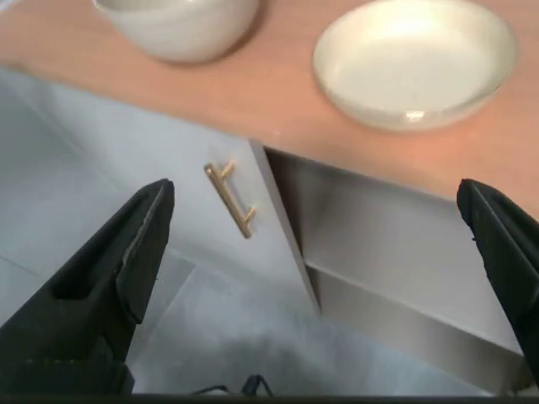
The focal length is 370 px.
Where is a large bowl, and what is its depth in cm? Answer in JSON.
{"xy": [184, 26], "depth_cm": 29.1}
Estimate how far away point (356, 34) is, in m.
0.316
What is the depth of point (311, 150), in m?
0.281
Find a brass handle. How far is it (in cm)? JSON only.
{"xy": [217, 176], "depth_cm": 39.9}
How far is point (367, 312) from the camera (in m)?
0.857
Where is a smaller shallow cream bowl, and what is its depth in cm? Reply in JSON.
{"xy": [415, 56], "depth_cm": 30.1}
